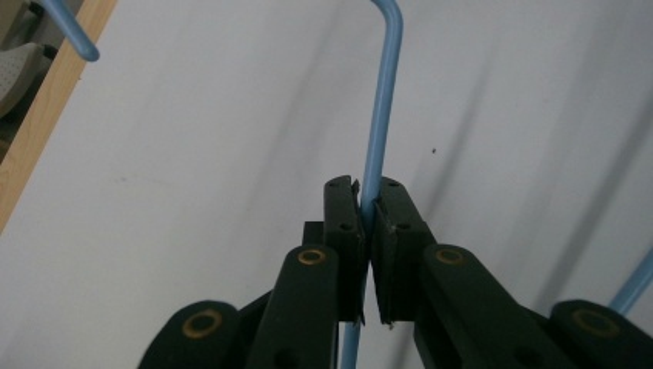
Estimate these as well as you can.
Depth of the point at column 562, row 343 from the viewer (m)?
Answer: approx. 0.054 metres
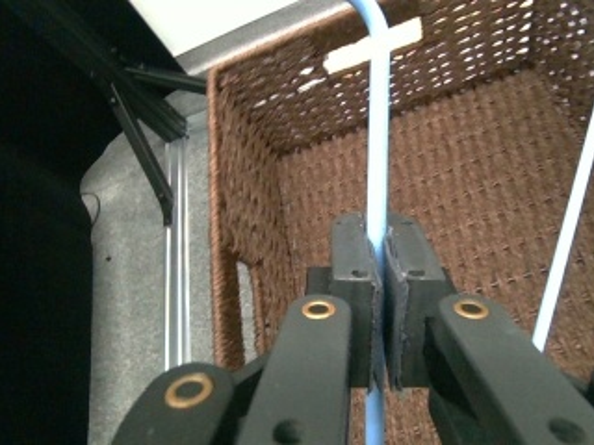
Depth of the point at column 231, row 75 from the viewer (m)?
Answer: approx. 0.321 metres
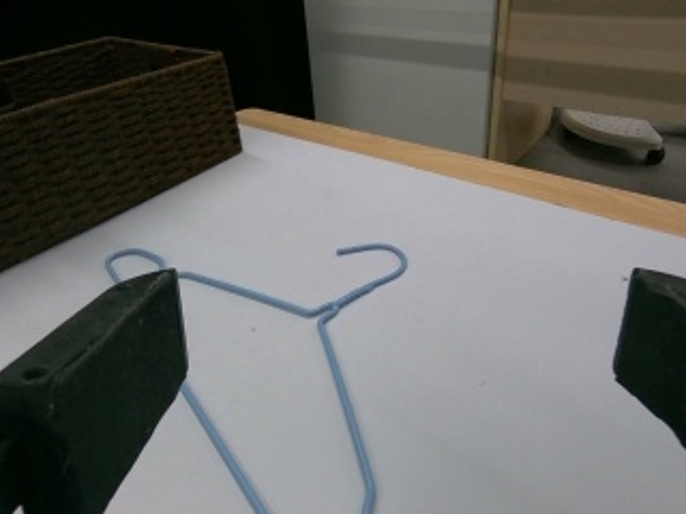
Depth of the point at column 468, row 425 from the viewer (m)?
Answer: approx. 0.255 metres
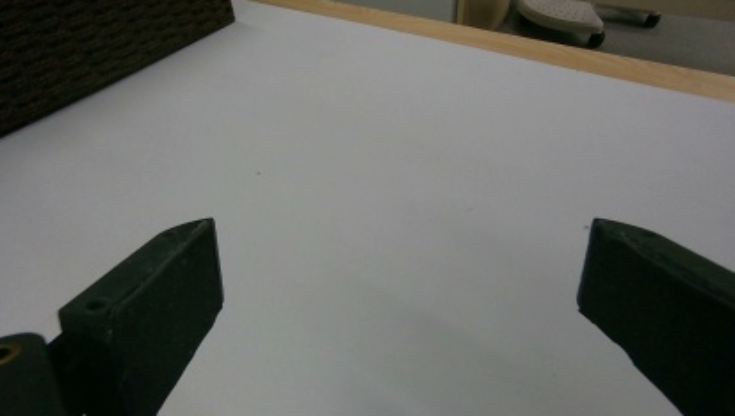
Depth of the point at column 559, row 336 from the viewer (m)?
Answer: approx. 0.196 metres
